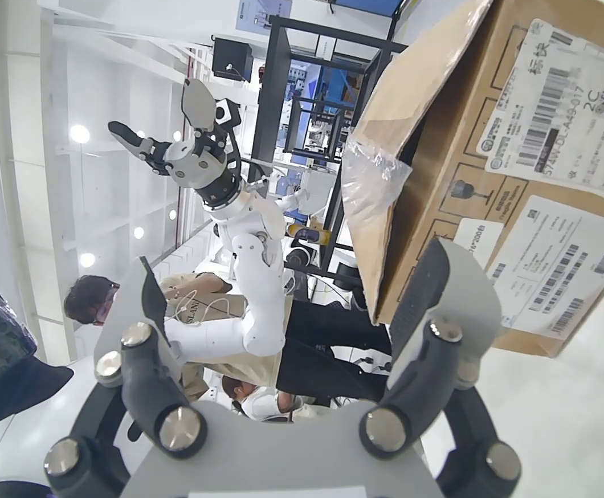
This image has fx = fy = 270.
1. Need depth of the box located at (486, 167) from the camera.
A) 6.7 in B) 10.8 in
A)
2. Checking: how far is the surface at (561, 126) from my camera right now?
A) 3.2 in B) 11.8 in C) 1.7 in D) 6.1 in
D)
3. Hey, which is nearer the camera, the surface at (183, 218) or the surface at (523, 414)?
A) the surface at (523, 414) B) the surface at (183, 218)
A)
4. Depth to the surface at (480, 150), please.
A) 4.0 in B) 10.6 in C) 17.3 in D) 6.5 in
D)
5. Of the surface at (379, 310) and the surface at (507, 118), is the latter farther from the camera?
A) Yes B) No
B)
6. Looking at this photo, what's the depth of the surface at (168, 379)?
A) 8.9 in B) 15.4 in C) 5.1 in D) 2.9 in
D)
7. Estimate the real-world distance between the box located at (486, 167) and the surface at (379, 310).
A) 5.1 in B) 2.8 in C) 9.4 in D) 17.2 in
A)
